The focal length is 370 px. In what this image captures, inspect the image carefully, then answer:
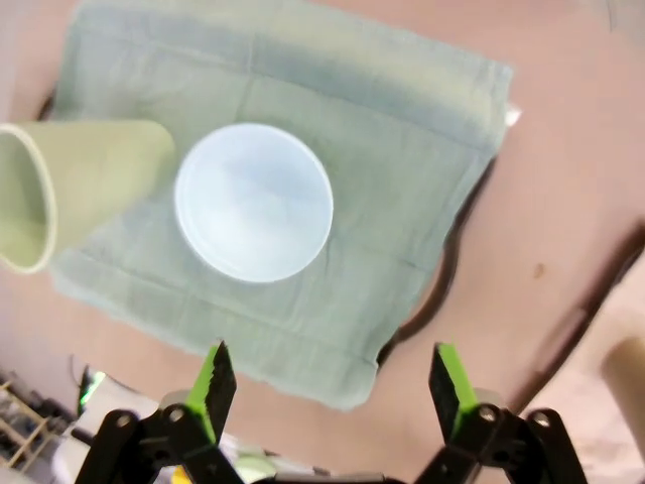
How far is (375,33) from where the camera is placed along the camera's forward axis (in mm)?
244

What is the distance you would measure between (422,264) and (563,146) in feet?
0.531

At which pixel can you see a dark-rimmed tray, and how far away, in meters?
(443,282), 0.277 meters

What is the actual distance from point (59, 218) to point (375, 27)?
250mm

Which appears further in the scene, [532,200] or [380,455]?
[380,455]

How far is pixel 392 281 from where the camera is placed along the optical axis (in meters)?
0.306

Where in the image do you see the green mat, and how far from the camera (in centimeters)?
(383, 150), 27.5 centimeters

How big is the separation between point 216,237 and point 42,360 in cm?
241.1

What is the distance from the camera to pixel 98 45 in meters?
0.255

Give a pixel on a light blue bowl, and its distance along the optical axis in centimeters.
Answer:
(253,201), 24.7 centimeters

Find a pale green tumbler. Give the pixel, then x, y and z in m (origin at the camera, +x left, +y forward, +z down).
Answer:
(82, 187), at (0.133, 0.169, -0.034)

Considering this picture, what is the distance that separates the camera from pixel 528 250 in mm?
292

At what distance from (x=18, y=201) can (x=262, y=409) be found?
1.103ft

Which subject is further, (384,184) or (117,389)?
(117,389)

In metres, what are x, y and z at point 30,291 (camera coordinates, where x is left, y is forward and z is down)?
(0.405, 0.390, 0.058)

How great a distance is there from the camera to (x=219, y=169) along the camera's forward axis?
9.47 inches

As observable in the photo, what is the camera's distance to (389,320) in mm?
318

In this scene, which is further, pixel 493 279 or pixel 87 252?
pixel 87 252

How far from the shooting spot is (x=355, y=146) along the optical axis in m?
0.276

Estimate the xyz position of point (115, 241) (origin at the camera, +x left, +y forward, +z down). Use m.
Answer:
(0.212, 0.333, -0.008)

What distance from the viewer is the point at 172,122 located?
0.283 metres
